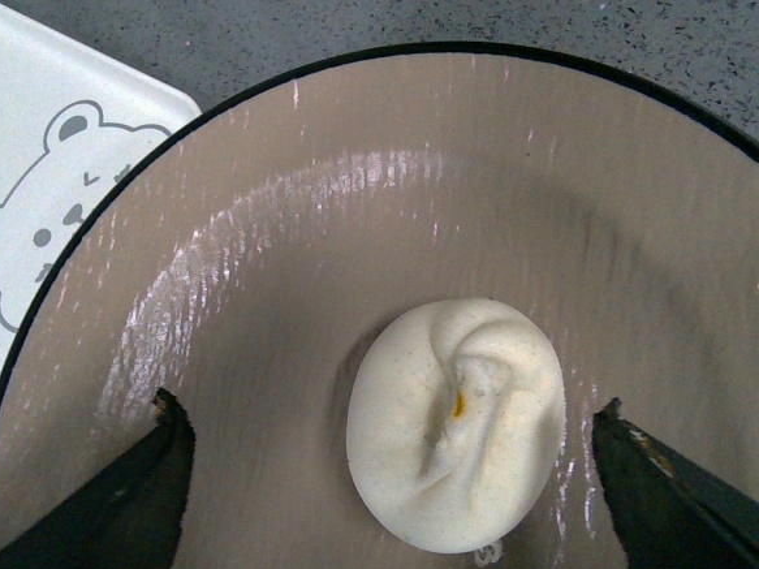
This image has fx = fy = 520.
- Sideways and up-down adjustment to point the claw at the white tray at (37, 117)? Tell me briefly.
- Approximately 170 millimeters left and 26 millimeters up.
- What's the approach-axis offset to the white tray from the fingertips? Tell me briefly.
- The white tray is 213 millimeters ahead.
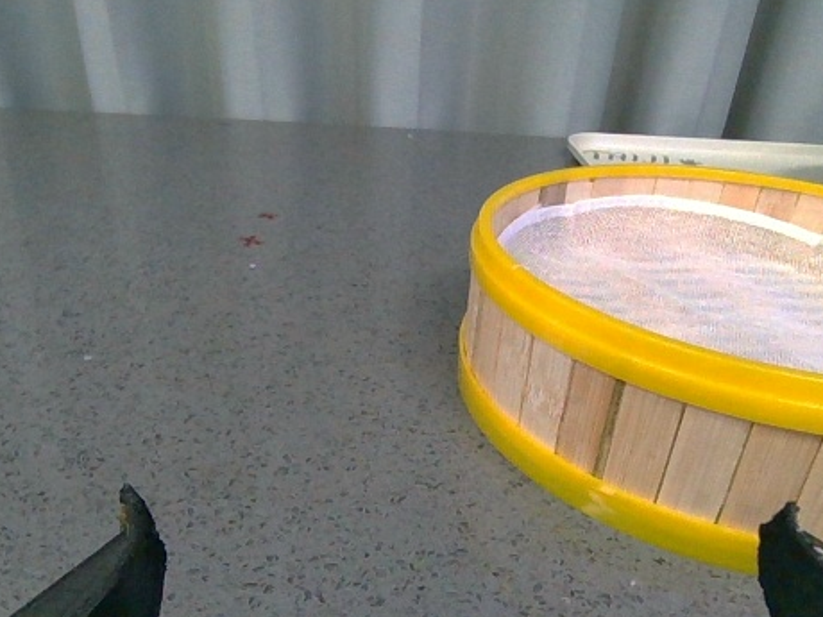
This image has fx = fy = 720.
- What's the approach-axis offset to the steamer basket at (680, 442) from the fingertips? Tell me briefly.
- The steamer basket is 92 millimeters ahead.
